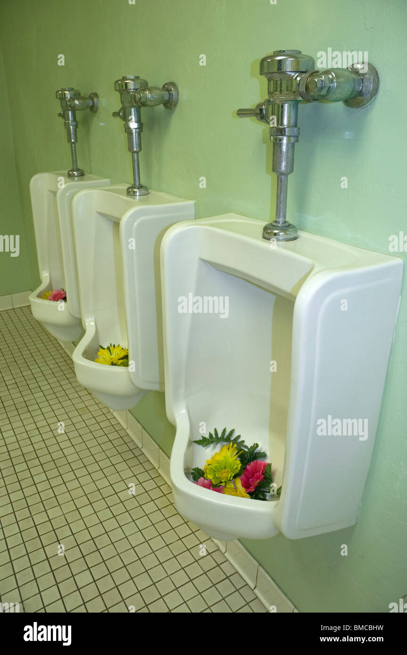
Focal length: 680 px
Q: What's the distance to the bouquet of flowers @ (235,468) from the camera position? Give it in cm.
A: about 141.8 centimetres
